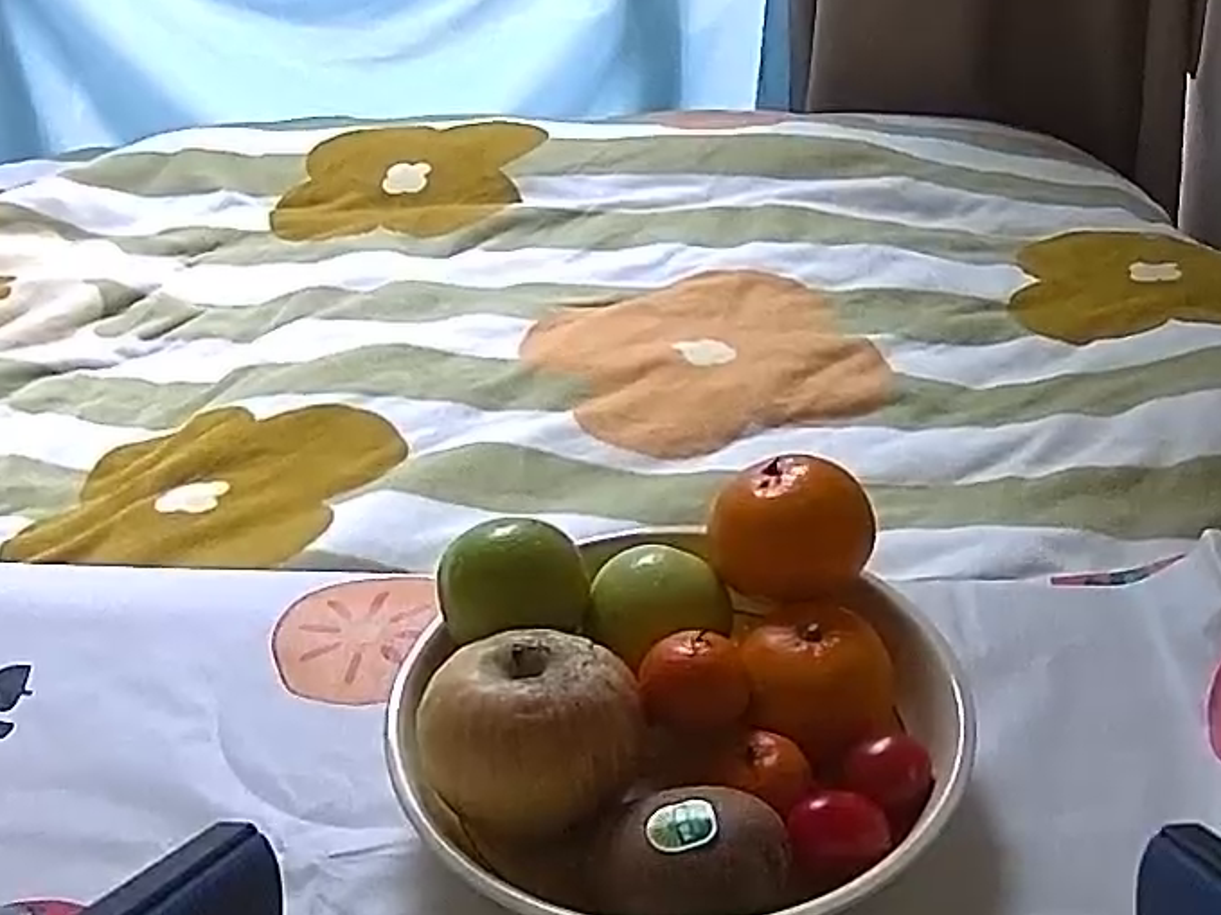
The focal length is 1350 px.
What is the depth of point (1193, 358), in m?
0.987
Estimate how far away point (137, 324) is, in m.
1.129
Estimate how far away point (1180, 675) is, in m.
0.496
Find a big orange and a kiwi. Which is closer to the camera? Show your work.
Big orange: at (793, 529), depth ≈ 46.6 cm
Kiwi: at (695, 854), depth ≈ 38.3 cm
Depths: 38.3 < 46.6
Closer to the camera: kiwi
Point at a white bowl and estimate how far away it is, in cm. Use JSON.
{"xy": [934, 700], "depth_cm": 46.2}
